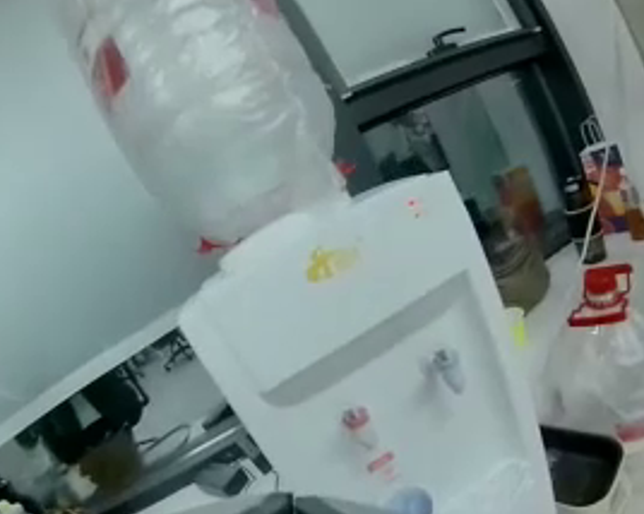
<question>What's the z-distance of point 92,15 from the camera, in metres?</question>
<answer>Approximately 0.329 m.</answer>
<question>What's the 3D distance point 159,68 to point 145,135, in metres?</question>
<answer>~0.072 m</answer>
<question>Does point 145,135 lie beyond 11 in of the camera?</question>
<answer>yes</answer>
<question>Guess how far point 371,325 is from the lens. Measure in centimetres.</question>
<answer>About 33.9 cm from the camera.</answer>
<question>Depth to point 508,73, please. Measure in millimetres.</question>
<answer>1350 mm, roughly.</answer>
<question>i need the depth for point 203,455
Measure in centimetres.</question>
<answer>88.5 cm, roughly.</answer>
